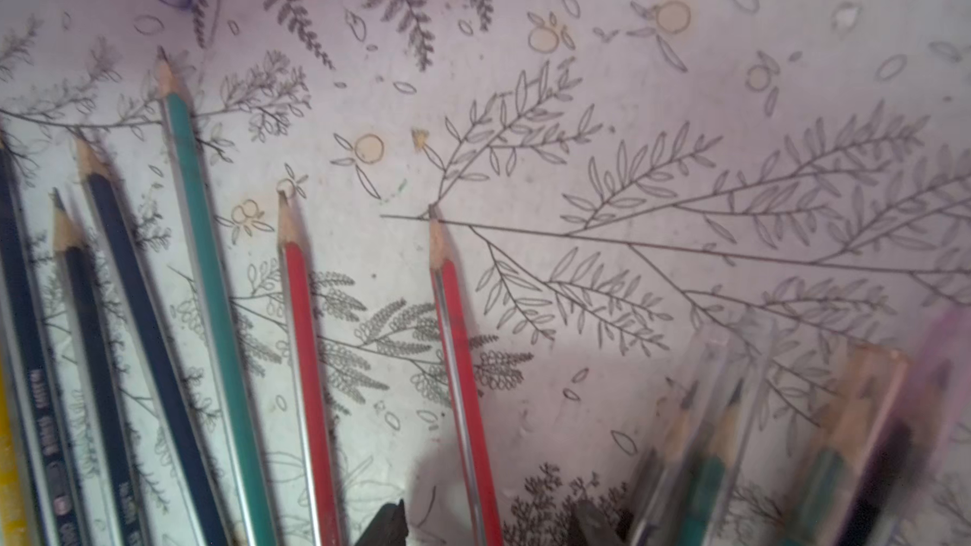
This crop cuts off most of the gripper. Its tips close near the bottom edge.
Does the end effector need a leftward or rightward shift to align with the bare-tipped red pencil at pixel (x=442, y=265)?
Left, judging by the image.

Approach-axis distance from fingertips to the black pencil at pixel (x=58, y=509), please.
Something like 0.5 in.

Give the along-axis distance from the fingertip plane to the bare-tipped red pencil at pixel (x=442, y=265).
About 1.4 in.

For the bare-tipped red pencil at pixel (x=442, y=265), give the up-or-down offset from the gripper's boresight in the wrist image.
2.2 in up.

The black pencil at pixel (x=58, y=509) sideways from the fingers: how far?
Maybe 5.2 in left.

